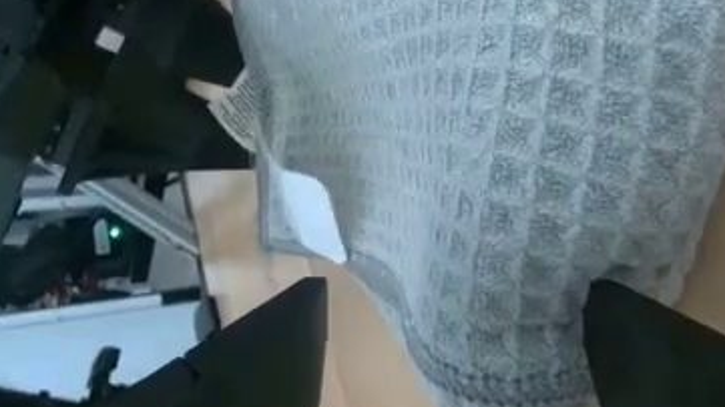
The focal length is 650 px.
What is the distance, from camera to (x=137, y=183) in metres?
0.534

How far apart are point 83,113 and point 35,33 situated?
3.5 cm

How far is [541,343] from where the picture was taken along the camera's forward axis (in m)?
0.106

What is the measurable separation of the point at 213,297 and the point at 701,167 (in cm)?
35.6

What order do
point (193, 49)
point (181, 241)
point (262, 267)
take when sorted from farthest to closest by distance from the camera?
1. point (181, 241)
2. point (262, 267)
3. point (193, 49)

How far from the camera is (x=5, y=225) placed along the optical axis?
0.191 m

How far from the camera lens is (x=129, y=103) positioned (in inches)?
9.17

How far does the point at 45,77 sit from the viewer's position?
20.1cm

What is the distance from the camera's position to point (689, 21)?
0.276 ft

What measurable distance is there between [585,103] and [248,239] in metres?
0.262

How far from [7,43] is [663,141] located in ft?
0.708

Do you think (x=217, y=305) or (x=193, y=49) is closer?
(x=193, y=49)

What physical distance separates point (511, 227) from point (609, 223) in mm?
15

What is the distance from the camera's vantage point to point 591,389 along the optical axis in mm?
110

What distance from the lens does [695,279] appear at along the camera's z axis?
101 millimetres

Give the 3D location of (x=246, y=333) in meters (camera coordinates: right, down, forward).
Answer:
(-0.014, 0.016, 0.082)

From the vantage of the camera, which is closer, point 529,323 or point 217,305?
point 529,323

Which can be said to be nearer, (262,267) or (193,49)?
(193,49)

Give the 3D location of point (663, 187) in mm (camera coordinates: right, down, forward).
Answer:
(44, -2, 92)

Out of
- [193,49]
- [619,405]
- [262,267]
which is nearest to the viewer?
[619,405]

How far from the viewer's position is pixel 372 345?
218 mm

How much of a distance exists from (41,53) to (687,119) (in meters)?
0.212

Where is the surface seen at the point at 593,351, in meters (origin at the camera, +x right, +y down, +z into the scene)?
(0.037, 0.024, 0.102)
